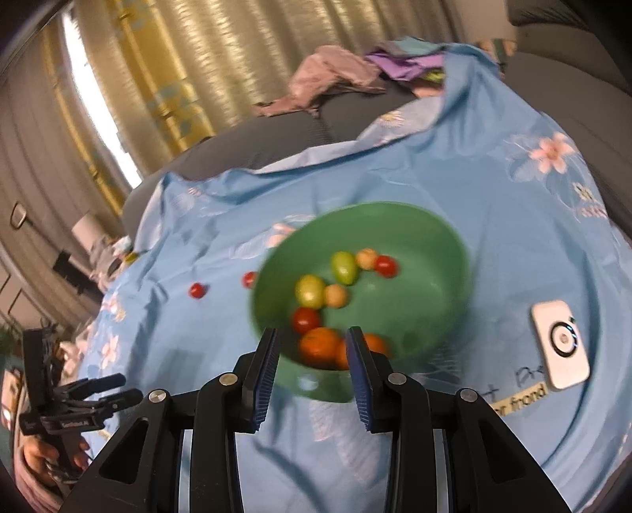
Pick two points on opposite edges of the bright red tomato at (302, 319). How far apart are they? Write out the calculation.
True size: about 3.1 cm
Endpoints: (292, 325), (318, 312)
Apparent size = sqrt((318 - 292)^2 + (325 - 312)^2) = 29 px
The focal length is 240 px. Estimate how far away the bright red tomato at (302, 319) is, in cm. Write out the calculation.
Distance from the camera = focal length * true size / apparent size = 240 * 3.1 / 29 = 25.7 cm
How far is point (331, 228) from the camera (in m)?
0.29
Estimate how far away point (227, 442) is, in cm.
4.9
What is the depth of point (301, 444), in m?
0.17
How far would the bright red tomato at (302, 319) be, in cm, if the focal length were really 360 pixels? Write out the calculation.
Distance from the camera = focal length * true size / apparent size = 360 * 3.1 / 29 = 38.5 cm
